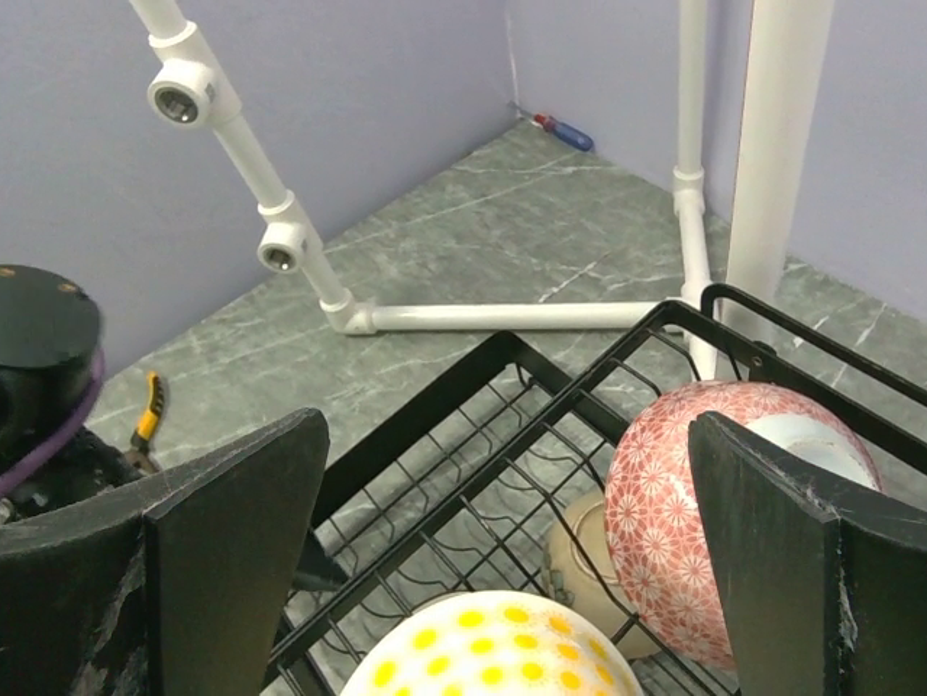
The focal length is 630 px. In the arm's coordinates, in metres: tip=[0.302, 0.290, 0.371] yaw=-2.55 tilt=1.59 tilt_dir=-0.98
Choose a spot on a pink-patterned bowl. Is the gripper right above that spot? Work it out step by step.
Pink-patterned bowl: at (653, 529)
Where the gripper would land: below the image
Offset right in the image: about 0.036 m
Offset up in the image: about 0.014 m
Image right, in the arm's axes = (cos(yaw), sin(yaw)) = (cos(-2.55), sin(-2.55)) = (-0.830, -0.558)
Image up, in the arm's axes = (-sin(yaw), cos(yaw)) = (0.558, -0.830)
Move = offset right * image right + offset up * image up = 0.036 * (-0.830, -0.558) + 0.014 * (0.558, -0.830) = (-0.022, -0.032) m
New position = tip + move = (0.302, 0.290) + (-0.022, -0.032) = (0.280, 0.258) m
Length of the move = sqrt((-0.022)^2 + (-0.032)^2) = 0.039 m
Lined up (within 0.02 m)? 0.039 >= 0.02, so no
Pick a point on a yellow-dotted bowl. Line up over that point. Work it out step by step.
Yellow-dotted bowl: at (487, 641)
Where the gripper would land: below the image
Offset right in the image: about -0.022 m
Offset up in the image: about -0.022 m (as if seen from straight overhead; perspective puts the point's pixel above the landing spot)
Image right, in the arm's axes = (cos(yaw), sin(yaw)) = (cos(-2.55), sin(-2.55)) = (-0.830, -0.558)
Image up, in the arm's axes = (-sin(yaw), cos(yaw)) = (0.558, -0.830)
Move = offset right * image right + offset up * image up = -0.022 * (-0.830, -0.558) + (-0.022) * (0.558, -0.830) = (0.006, 0.031) m
New position = tip + move = (0.302, 0.290) + (0.006, 0.031) = (0.308, 0.321) m
Length of the move = sqrt(0.006^2 + 0.031^2) = 0.032 m
Lined up already (within 0.02 m)? 0.032 >= 0.02, so no
